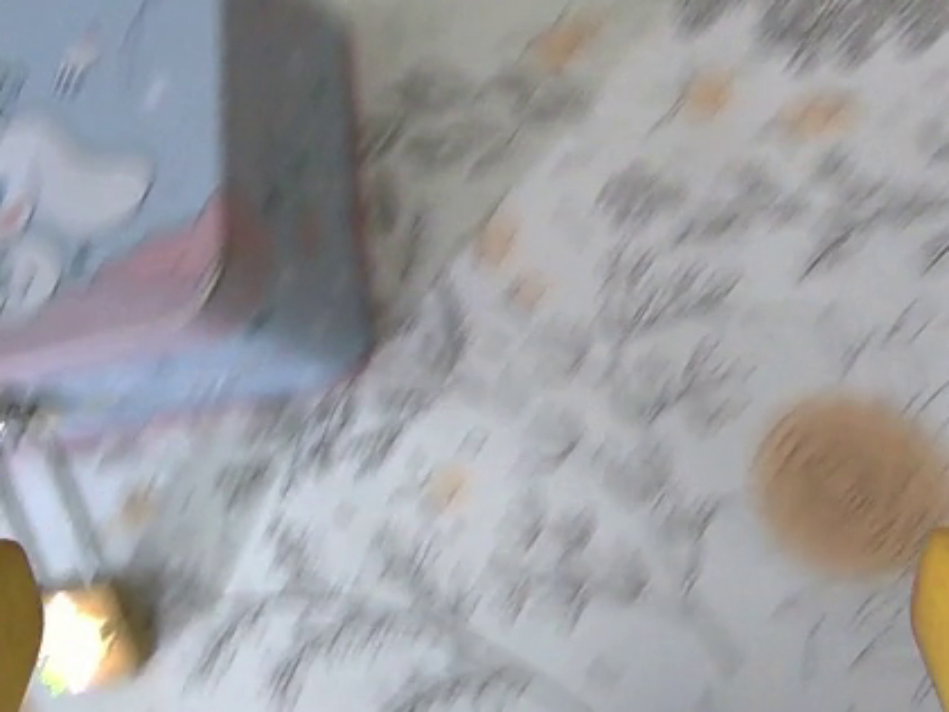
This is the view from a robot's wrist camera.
Would nudging the camera leftward bring the tin at [10, 176] closer to the middle of the view? -> yes
Scanning sideways across the image, starting from which edge, right or left, would the padlock at [77, 632] turn up later? -> right
